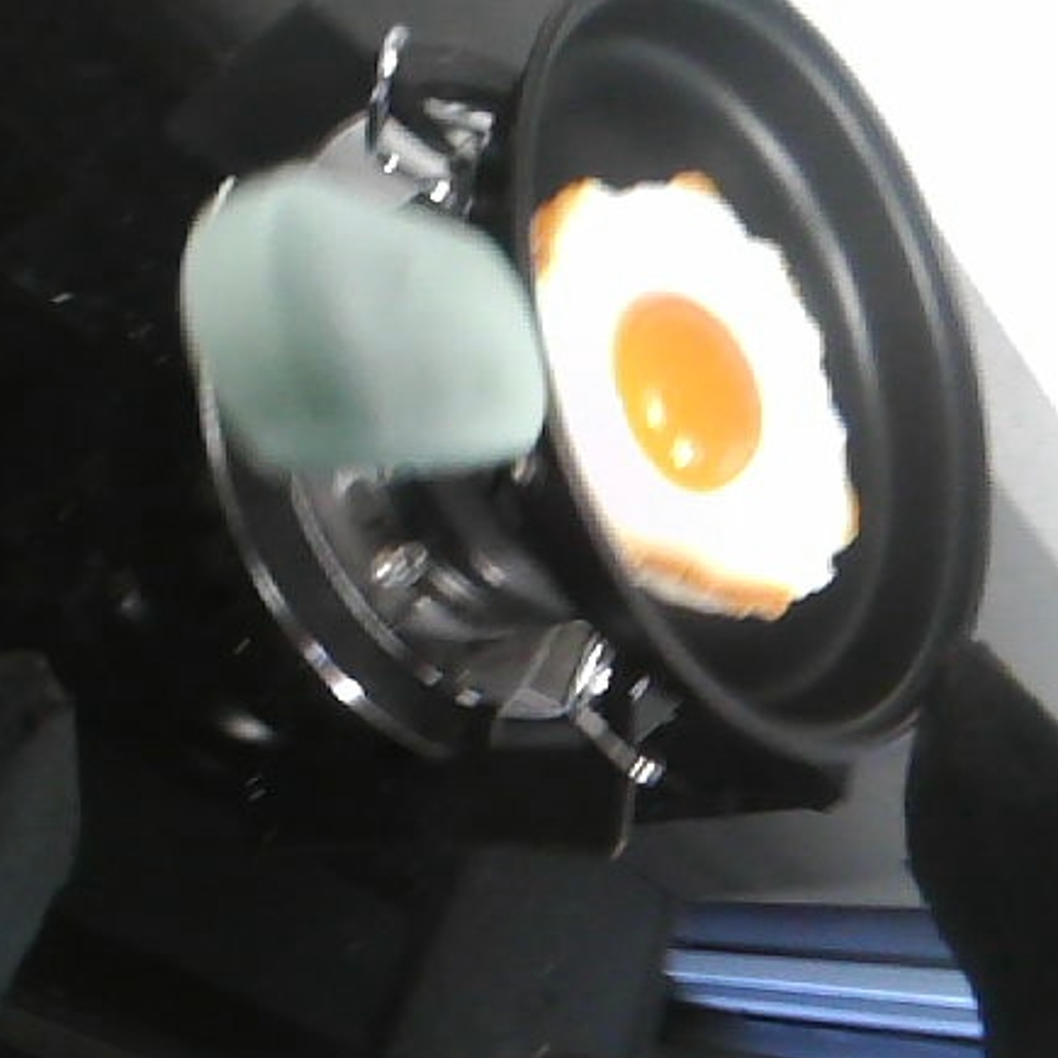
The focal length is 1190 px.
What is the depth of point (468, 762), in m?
0.263
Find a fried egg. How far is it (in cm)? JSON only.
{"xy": [679, 331], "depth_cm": 23.9}
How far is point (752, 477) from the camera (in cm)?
24.9
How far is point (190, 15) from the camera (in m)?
0.259
